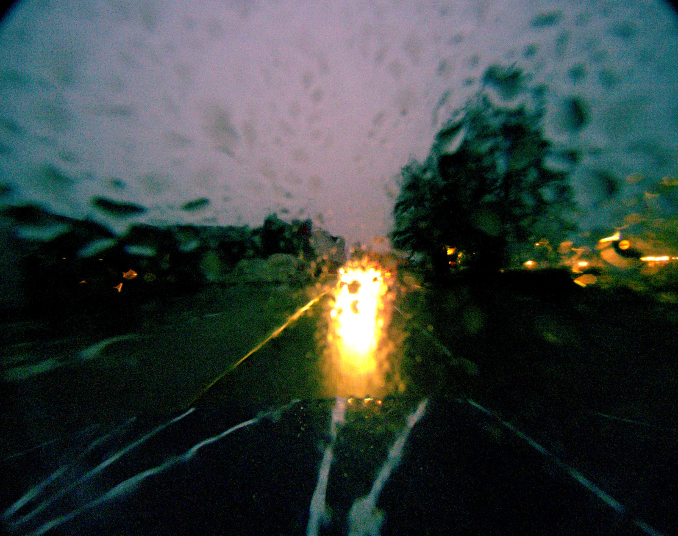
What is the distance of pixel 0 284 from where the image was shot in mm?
9073

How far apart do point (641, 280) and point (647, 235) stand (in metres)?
8.88

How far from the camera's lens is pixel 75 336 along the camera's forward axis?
645cm

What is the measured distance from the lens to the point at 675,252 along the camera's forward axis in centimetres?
1685

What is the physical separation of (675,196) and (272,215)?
36191 millimetres

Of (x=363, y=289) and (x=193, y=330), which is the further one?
(x=363, y=289)

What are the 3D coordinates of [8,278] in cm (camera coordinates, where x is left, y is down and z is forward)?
(1213, 39, 934)

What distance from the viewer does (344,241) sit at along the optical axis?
72.0m

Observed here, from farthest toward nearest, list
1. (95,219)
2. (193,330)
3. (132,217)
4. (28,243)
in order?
(132,217) > (95,219) > (28,243) > (193,330)

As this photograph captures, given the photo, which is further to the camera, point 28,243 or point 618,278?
point 618,278

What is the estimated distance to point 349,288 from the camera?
20.9 meters

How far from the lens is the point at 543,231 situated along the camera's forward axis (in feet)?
56.9

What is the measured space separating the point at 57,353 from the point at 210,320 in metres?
3.46

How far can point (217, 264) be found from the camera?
123 feet

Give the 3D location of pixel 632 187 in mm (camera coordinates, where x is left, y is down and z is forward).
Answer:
(-22749, -6260, 19245)

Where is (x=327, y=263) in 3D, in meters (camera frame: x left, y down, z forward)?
(2.53, -0.88, 54.21)

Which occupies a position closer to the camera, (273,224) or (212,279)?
(212,279)

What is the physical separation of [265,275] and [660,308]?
2996cm

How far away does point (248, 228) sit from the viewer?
39022mm

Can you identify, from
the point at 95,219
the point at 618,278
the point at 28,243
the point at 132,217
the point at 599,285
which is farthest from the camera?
the point at 132,217

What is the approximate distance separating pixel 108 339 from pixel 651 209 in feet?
104

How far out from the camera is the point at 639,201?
1791 cm

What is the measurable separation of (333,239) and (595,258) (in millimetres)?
55491
